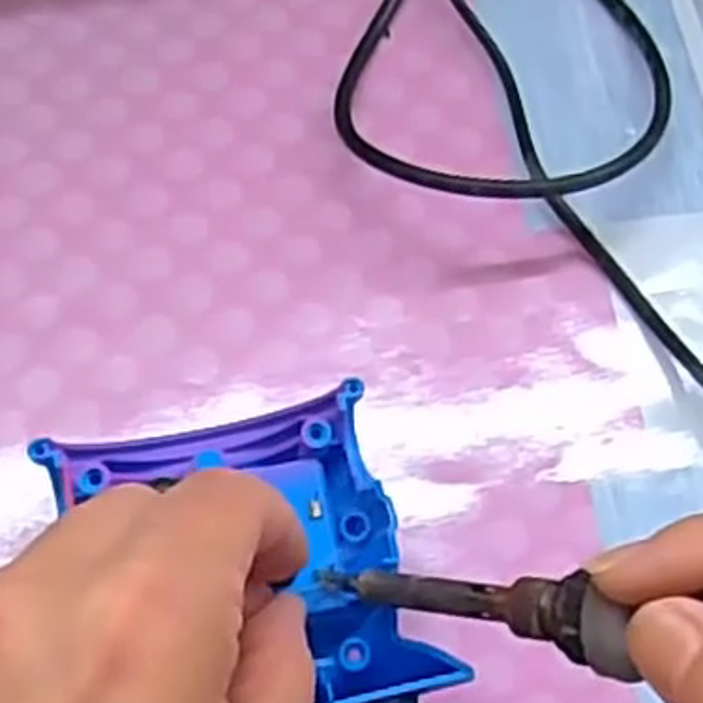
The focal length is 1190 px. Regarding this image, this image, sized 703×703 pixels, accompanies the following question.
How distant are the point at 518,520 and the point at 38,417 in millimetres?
137

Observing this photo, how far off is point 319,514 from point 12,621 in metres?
0.113

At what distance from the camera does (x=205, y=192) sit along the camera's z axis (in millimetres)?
375

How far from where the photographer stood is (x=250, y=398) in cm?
34.2

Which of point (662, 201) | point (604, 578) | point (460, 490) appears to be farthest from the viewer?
point (662, 201)

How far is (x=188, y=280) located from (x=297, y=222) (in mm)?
38

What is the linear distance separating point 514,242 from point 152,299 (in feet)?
0.366

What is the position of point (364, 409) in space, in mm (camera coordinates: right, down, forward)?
(4, 16, 341)

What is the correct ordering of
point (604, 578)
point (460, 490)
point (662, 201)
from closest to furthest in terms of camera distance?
1. point (604, 578)
2. point (460, 490)
3. point (662, 201)

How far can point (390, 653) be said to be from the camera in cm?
28.7

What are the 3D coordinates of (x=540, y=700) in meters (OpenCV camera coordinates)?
(0.049, 0.089, 0.307)

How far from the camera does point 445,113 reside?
39.1cm

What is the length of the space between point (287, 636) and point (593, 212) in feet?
0.577

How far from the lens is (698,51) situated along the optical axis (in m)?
0.401

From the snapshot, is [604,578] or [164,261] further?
[164,261]

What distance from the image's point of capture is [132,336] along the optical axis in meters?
0.353

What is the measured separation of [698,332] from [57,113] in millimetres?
215

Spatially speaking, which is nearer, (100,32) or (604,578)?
(604,578)

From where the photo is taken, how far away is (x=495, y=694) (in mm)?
307

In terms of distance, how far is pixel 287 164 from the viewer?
38.0 centimetres

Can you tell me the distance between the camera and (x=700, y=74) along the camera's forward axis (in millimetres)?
397

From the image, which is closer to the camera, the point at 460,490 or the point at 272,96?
the point at 460,490

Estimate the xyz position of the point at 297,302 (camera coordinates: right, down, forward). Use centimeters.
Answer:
(-1.6, -1.5, 35.7)
